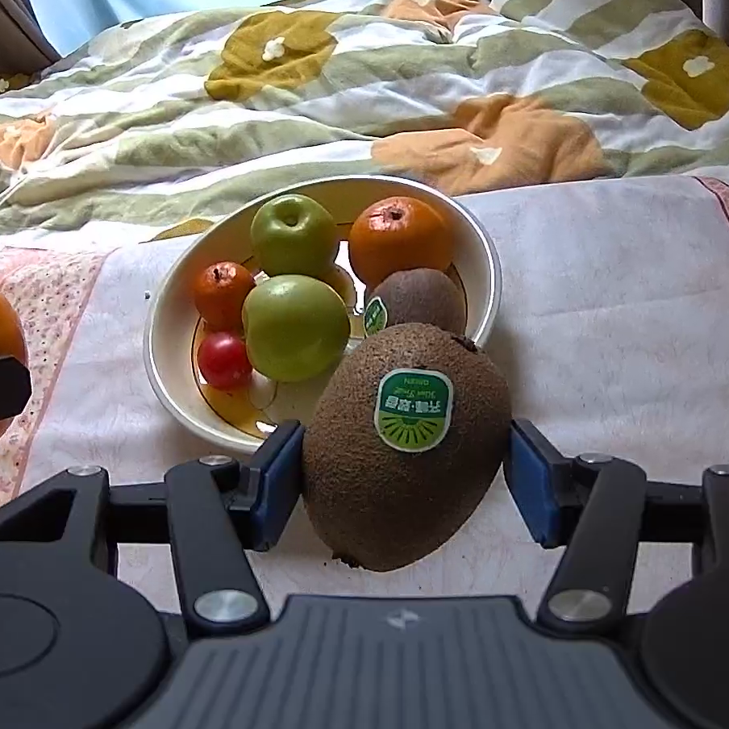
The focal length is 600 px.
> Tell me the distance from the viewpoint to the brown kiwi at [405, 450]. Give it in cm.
11.6 centimeters.
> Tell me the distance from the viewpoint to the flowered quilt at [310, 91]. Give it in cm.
86.7 centimeters.
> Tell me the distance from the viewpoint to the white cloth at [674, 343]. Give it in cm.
29.7 centimeters.
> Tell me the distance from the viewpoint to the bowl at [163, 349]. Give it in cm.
31.5 centimeters.
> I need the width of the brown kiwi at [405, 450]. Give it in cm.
4.1 centimeters.
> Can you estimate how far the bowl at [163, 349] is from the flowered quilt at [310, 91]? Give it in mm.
644 millimeters.
